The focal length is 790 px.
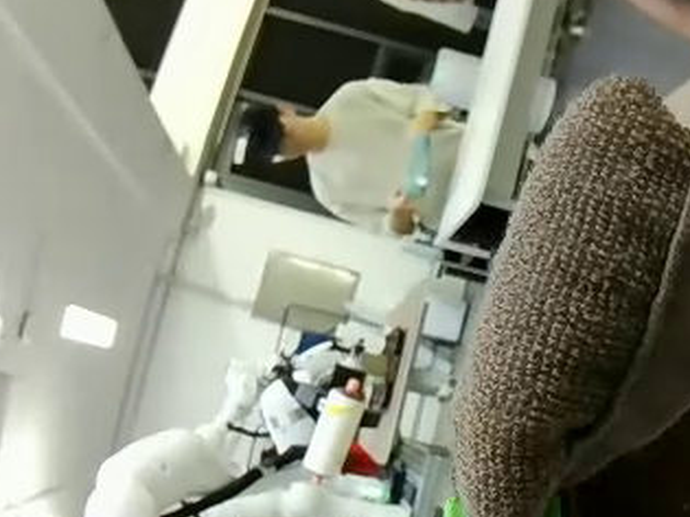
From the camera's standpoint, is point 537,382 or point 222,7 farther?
point 222,7

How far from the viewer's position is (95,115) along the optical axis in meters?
3.90

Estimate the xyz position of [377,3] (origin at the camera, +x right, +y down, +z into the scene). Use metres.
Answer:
(0.208, -1.928, 5.862)

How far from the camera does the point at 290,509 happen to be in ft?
7.75

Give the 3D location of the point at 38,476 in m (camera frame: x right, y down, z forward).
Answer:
(-1.694, 1.141, 4.033)

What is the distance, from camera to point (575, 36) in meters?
4.37

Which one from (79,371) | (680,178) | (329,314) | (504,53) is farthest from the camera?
(329,314)

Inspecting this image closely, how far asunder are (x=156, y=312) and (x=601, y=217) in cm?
581.1

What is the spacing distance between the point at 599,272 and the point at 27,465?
4.26 m

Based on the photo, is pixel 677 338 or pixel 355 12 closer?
pixel 677 338

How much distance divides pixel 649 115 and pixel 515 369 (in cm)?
4.5

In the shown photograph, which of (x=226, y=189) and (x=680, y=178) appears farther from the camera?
(x=226, y=189)

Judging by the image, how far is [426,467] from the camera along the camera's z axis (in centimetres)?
253.1

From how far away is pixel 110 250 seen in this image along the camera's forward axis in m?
4.60

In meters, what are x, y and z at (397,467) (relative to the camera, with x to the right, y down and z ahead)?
(0.178, 0.750, 2.810)

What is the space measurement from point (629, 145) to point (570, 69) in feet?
14.96

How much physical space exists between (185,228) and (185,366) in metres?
0.99

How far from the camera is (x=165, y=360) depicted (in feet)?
18.67

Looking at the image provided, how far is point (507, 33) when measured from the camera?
7.254 feet

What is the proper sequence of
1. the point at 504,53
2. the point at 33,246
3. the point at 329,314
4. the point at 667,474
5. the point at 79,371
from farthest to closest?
the point at 329,314, the point at 79,371, the point at 33,246, the point at 504,53, the point at 667,474

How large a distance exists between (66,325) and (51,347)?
186mm

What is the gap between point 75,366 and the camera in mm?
4386

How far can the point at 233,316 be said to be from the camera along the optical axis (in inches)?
226.44
